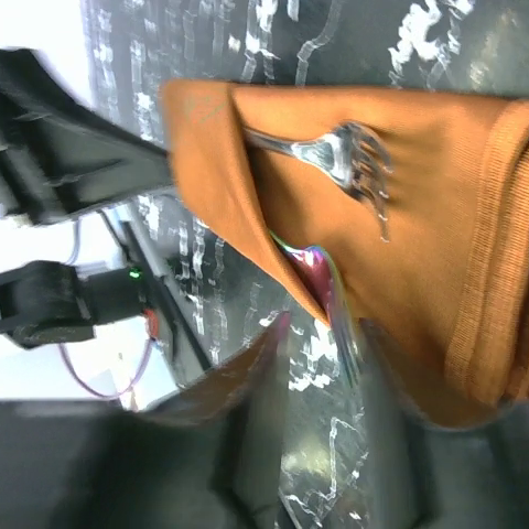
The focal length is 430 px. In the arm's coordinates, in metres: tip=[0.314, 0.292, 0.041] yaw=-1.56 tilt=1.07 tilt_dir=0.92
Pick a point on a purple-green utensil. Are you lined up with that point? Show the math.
Purple-green utensil: pixel (337, 295)
Going straight down, the gripper lands at: (365, 311)
Offset right in the picture ≈ -0.013 m
Offset up in the picture ≈ 0.003 m
Picture right, in the arm's axes = (cos(yaw), sin(yaw)) = (cos(-1.56), sin(-1.56)) = (0.011, -1.000)
Picture up, in the arm's axes = (-sin(yaw), cos(yaw)) = (1.000, 0.011)
Move = offset right * picture right + offset up * picture up = -0.013 * (0.011, -1.000) + 0.003 * (1.000, 0.011) = (0.003, 0.013) m
Target = tip + move = (0.314, 0.292) + (0.003, 0.013) = (0.317, 0.305) m
Distance to move = sqrt(0.003^2 + 0.013^2) = 0.013 m
Lined up (within 0.02 m)? 0.013 < 0.02, so yes
